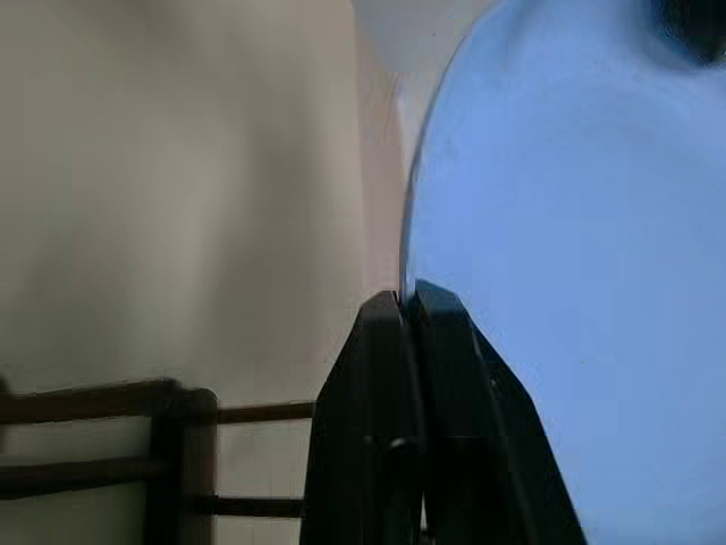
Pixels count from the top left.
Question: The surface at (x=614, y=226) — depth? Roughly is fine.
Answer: Roughly 5 inches.

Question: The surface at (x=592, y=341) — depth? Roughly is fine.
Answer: Roughly 5 inches.

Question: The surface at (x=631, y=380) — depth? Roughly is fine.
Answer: Roughly 5 inches.

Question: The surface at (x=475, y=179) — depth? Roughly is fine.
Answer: Roughly 5 inches.

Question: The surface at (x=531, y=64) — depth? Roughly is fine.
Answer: Roughly 5 inches.

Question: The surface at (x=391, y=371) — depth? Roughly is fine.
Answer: Roughly 3 inches.

